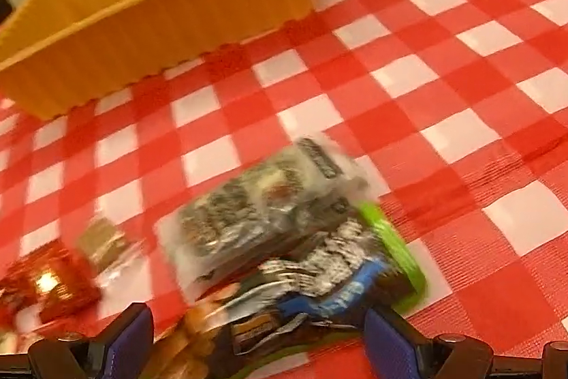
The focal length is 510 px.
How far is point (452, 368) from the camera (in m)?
0.081
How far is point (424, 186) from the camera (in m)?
0.201
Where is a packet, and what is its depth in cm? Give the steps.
Location: (295, 191)
Opposite edges: (171, 265), (352, 161)
Size in the image = sqrt((352 - 171)**2 + (265 - 161)**2) = 209 px
True size ~ 8.1 cm
Distance from the camera = focal length * true size / size in the image = 510 * 8.1 / 209 = 19.8 cm
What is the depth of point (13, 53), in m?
0.370
